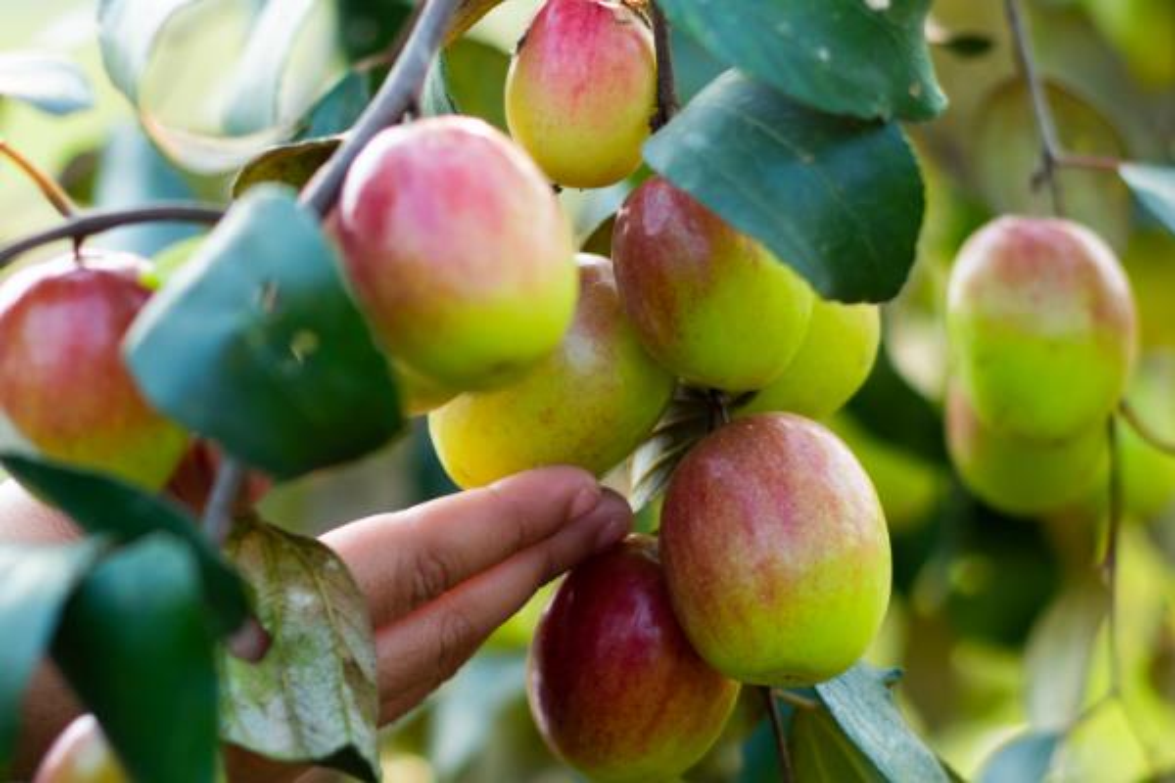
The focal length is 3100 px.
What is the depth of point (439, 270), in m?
0.471
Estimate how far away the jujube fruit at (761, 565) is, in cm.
55.6
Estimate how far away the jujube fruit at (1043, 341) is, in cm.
71.6
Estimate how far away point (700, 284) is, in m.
0.557
